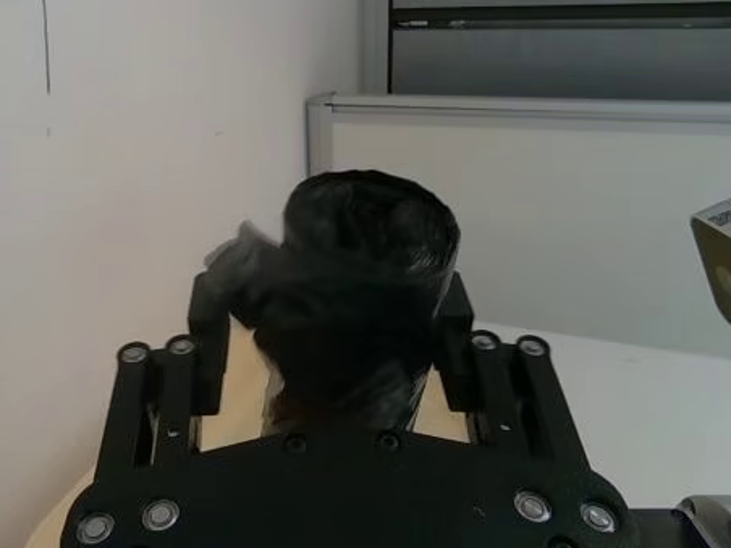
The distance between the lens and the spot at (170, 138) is fifty-one centimetres.
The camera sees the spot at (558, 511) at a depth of eleven centimetres.
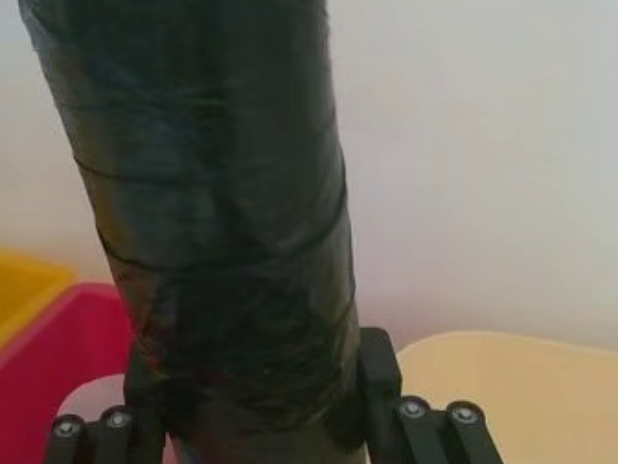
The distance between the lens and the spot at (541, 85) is thirty-three centimetres.
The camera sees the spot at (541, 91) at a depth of thirty-three centimetres.
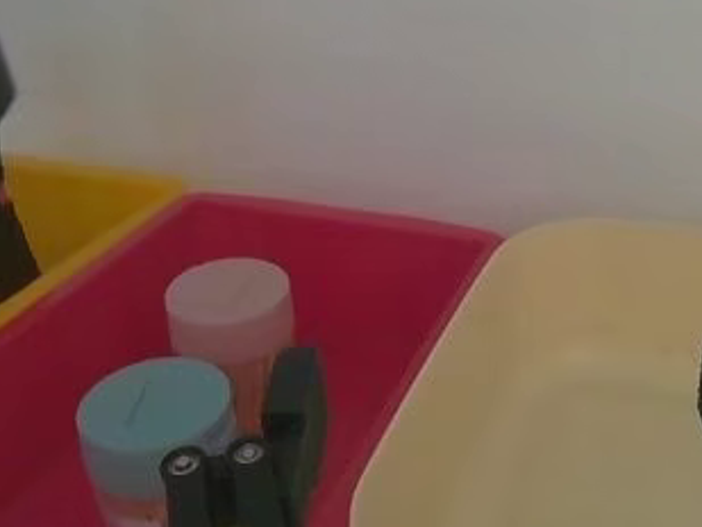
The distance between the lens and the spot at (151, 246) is forty-six centimetres.
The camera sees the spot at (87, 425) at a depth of thirty centimetres.
